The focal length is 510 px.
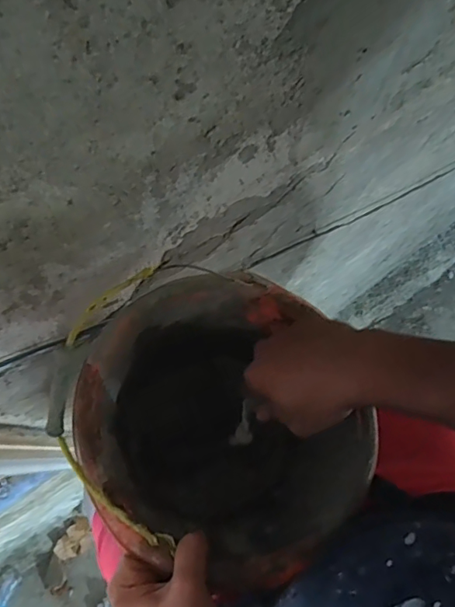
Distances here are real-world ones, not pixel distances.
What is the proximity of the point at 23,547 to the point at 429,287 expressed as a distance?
2.19m

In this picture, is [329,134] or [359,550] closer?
[359,550]

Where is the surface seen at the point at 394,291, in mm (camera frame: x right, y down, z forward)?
(799, -60, 2419)

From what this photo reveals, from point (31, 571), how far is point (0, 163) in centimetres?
234.9

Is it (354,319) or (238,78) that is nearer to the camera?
(238,78)

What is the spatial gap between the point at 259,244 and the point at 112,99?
0.49 meters

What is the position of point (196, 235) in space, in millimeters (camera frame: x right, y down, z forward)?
(-38, -82, 615)

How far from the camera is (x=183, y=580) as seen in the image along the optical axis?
0.40m

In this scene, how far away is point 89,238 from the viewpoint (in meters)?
0.46

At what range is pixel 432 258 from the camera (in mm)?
2434

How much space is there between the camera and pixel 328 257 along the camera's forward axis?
4.040ft

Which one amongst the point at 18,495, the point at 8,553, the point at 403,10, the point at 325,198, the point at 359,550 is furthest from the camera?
the point at 8,553

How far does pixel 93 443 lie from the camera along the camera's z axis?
1.464 feet

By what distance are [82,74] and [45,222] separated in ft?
0.46

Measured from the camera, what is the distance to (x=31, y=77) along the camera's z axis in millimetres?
278

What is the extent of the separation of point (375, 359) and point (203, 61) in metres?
0.25

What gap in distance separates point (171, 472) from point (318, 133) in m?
0.44

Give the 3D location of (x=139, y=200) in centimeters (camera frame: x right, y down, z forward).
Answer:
(-8.1, -9.5, 46.6)

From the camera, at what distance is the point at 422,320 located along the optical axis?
2431 millimetres

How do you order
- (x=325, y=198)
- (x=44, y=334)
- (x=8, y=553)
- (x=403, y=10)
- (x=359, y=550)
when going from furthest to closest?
(x=8, y=553) > (x=325, y=198) > (x=44, y=334) > (x=403, y=10) > (x=359, y=550)

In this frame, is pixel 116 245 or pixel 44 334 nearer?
pixel 116 245

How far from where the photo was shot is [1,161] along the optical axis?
316 millimetres

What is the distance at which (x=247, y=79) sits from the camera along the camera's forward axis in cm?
41.0
